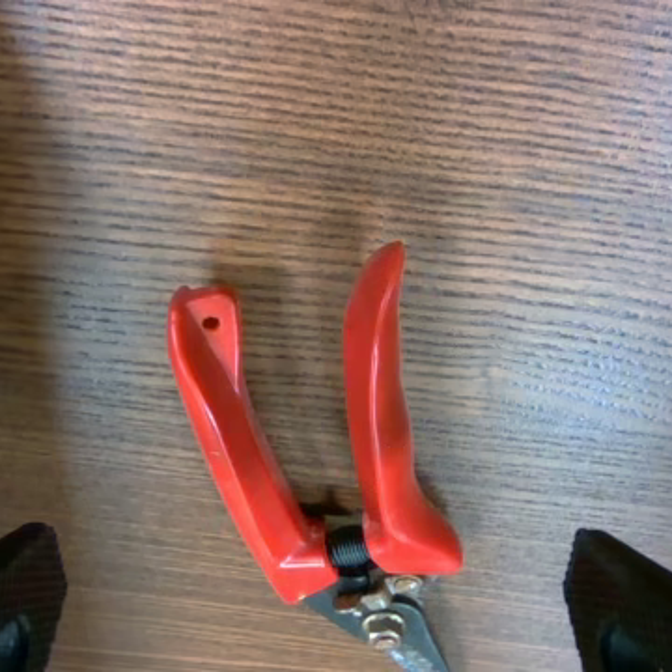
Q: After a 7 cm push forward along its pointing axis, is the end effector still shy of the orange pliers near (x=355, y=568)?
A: no
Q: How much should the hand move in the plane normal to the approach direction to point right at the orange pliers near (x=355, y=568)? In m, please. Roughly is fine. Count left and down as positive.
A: [-0.01, 0.05]
